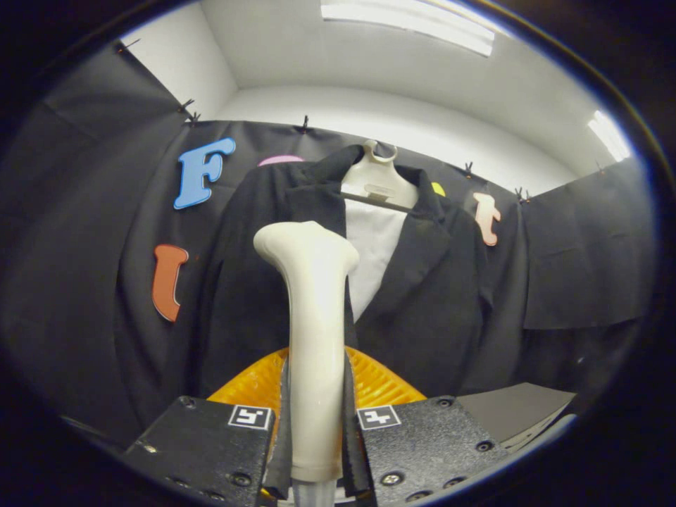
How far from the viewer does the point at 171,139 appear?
0.68 meters

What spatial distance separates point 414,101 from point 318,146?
3.311ft

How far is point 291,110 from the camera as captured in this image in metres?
1.15

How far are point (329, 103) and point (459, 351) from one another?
154.2 centimetres

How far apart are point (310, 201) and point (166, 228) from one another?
0.71 m

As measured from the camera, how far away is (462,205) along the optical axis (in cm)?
87.8

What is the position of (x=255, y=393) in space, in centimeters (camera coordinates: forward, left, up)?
(7.9, 3.5, -7.0)

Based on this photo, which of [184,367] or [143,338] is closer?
[184,367]

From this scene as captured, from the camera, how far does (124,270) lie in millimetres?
557

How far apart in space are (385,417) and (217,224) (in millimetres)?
314

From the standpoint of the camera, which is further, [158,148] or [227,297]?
[158,148]

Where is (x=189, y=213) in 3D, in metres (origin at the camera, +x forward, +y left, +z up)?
(0.694, 0.529, 0.174)

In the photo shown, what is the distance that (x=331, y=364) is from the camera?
0.334 feet

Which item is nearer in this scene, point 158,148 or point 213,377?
point 213,377

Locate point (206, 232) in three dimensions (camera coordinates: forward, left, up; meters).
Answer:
(0.685, 0.439, 0.088)

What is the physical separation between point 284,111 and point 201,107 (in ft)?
1.95

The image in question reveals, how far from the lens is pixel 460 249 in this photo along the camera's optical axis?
30.7cm

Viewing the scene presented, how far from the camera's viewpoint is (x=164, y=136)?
63.2 centimetres

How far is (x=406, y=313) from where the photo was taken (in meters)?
0.26

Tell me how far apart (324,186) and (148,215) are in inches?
29.88

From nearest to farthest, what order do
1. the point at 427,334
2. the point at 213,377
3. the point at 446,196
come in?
the point at 213,377 < the point at 427,334 < the point at 446,196

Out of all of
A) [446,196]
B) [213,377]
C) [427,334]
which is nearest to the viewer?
[213,377]

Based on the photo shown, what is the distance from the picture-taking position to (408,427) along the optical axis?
5.2 cm
